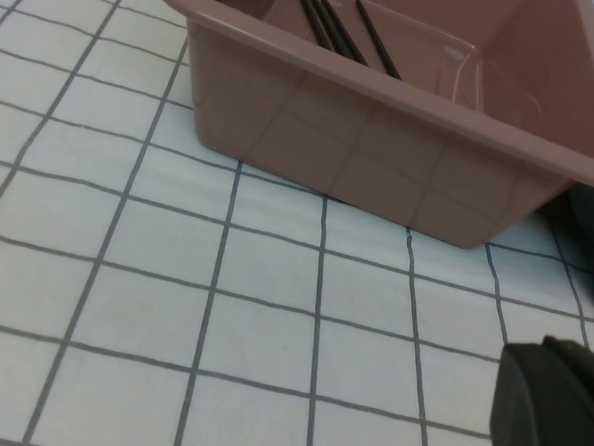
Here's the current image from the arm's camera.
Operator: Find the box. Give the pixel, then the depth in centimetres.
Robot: (408, 151), 27.6 cm
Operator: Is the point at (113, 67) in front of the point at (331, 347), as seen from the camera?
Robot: nope
